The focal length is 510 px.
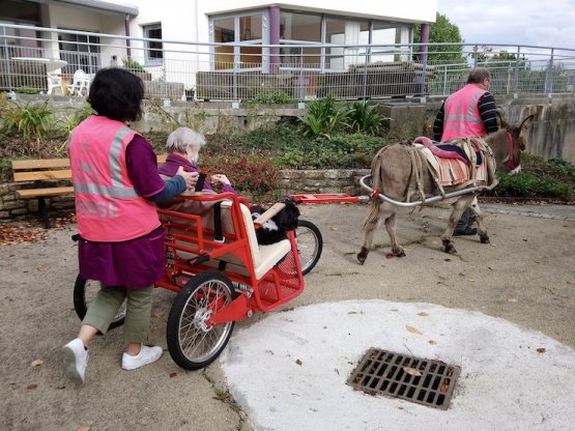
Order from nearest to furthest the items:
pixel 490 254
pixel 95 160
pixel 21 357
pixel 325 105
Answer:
1. pixel 95 160
2. pixel 21 357
3. pixel 490 254
4. pixel 325 105

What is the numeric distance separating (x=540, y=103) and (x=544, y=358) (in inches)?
475

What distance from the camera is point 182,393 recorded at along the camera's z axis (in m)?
3.22

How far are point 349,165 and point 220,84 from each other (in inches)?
156

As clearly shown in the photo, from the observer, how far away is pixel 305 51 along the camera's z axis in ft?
54.2

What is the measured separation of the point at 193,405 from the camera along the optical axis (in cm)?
310

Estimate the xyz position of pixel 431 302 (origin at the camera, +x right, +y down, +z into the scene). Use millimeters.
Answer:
(1320, 793, 4619)

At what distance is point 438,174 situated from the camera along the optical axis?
5.49m

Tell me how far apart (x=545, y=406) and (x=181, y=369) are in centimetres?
234

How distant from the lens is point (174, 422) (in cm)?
295

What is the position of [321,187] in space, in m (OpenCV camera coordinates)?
(0.60, -0.50, 8.92)

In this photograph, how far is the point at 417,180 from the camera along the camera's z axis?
531 cm

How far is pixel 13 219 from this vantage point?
713 cm

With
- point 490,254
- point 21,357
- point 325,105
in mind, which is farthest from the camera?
point 325,105

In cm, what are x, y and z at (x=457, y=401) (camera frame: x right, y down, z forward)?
(105, 115, 312)

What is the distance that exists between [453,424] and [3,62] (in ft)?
33.9

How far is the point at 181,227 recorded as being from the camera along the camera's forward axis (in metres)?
3.73

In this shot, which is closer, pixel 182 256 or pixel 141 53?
pixel 182 256

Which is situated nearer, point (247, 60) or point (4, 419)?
point (4, 419)

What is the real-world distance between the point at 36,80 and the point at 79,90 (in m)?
1.13

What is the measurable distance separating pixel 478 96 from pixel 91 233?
479 cm

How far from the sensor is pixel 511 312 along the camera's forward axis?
438cm
